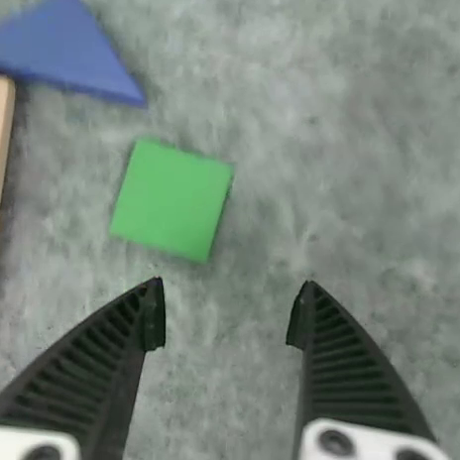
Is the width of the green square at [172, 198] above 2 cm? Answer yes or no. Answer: Yes.
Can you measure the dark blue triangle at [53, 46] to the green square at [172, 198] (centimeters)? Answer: 6.8 cm.
